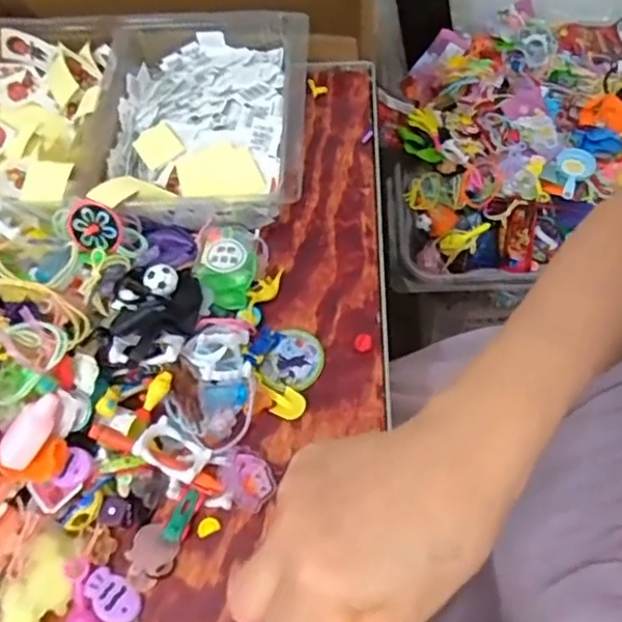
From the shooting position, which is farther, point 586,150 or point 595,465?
point 586,150

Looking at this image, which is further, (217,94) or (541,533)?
(217,94)

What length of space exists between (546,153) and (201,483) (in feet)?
1.75

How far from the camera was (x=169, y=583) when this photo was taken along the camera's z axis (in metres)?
0.40

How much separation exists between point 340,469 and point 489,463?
0.06 metres

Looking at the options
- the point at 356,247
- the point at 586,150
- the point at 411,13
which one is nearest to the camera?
the point at 356,247

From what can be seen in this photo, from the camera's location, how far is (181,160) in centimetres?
49.4

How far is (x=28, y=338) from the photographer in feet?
1.34

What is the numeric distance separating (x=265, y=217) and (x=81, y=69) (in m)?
0.23

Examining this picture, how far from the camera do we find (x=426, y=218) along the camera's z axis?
731 millimetres

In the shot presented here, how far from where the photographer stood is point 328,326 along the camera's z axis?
0.46 m

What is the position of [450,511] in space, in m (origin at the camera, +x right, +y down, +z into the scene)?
(0.055, 0.078, 0.252)

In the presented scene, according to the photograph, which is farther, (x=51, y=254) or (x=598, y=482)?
(x=51, y=254)

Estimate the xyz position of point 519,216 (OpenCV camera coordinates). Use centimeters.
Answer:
(23.3, -10.6, 68.7)

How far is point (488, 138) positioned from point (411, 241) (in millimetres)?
153

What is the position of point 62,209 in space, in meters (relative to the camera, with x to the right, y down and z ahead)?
(-0.175, -0.072, 0.462)

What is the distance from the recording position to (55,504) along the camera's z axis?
0.40 metres

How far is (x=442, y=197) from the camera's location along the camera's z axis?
731mm

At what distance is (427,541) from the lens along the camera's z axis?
24.7cm

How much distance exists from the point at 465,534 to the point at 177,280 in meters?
0.27

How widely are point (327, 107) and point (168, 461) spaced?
0.33 meters

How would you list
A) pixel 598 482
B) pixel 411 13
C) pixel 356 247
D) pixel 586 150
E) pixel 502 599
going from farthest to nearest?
pixel 411 13
pixel 586 150
pixel 356 247
pixel 502 599
pixel 598 482

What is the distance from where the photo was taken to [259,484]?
403mm
